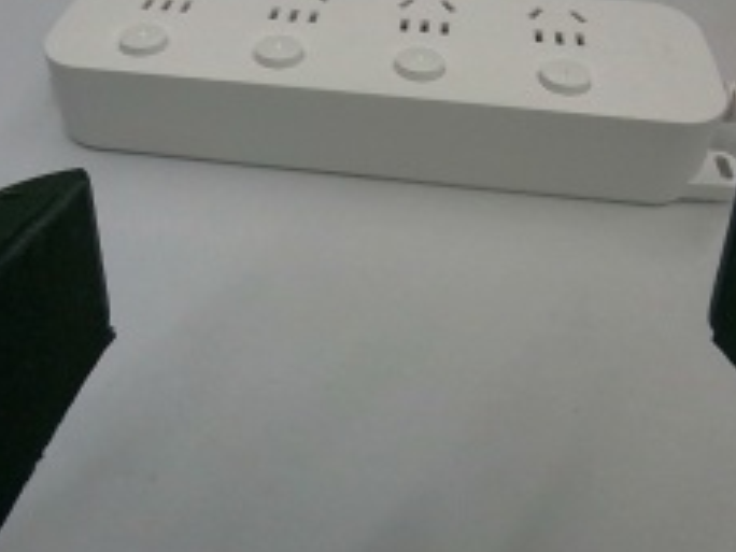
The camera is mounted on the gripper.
What distance is the surface at column 230, row 308 from the camera at? Reply in plain English.
Looking through the camera, the surface at column 230, row 308 is about 18.3cm away.
What's the depth of the surface at column 340, row 392 in this frame? Reply in plain English.
From the lens, the surface at column 340, row 392 is about 16.8cm away.
What's the distance between the surface at column 234, row 330 and the surface at column 340, row 392? Reply in plain English.
The distance separating the surface at column 234, row 330 and the surface at column 340, row 392 is roughly 3.3cm.
please estimate depth for the surface at column 595, row 514
Reply in plain English.
In this image, the depth of the surface at column 595, row 514 is roughly 15.0cm.
Can you estimate how far the surface at column 1, row 253 is from the surface at column 595, row 514? Reply in plain English.
The surface at column 595, row 514 and the surface at column 1, row 253 are 12.6cm apart.
Which of the surface at column 1, row 253 or the surface at column 382, row 269 is the shorter distance from the camera? Reply in plain English.
Between the surface at column 1, row 253 and the surface at column 382, row 269, the one closer to the camera is the surface at column 1, row 253.
